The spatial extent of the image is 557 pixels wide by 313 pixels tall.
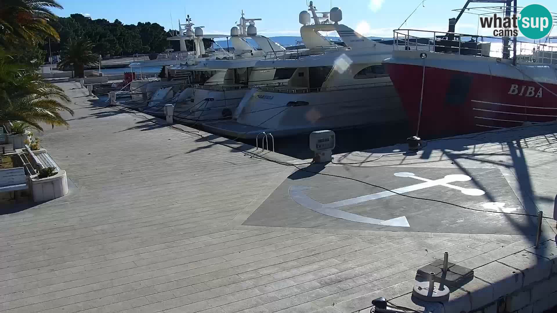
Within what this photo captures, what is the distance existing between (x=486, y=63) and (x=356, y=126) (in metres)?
6.77

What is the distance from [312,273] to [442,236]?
2045 mm

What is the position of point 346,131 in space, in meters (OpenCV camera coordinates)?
(2.91, -1.06, 21.66)

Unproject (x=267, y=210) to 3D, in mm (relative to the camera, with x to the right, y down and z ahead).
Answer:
(-177, 857, 8031)

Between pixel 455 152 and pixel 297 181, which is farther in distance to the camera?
pixel 455 152

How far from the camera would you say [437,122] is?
57.1 feet

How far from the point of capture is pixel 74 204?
866 cm

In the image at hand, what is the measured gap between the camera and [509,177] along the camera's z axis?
932 centimetres

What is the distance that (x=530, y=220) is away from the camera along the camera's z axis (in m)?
7.05

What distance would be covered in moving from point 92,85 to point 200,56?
12778 mm

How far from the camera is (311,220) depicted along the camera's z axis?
748 cm

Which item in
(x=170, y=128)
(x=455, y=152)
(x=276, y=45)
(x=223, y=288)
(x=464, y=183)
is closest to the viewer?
(x=223, y=288)

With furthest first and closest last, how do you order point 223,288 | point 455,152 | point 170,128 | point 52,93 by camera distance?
point 170,128
point 52,93
point 455,152
point 223,288

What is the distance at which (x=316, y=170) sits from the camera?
34.5 ft

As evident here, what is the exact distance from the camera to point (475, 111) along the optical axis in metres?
16.8

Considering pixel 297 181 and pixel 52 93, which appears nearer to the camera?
pixel 297 181

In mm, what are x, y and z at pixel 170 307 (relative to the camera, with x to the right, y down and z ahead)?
(-1058, 1483, 4977)

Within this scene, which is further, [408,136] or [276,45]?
[276,45]

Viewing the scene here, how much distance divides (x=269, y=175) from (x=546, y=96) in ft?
37.8

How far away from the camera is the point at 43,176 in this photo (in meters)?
8.95

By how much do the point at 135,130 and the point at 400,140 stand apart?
10053 millimetres

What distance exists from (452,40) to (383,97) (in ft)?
13.9

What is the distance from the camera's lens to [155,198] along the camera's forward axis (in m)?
8.94
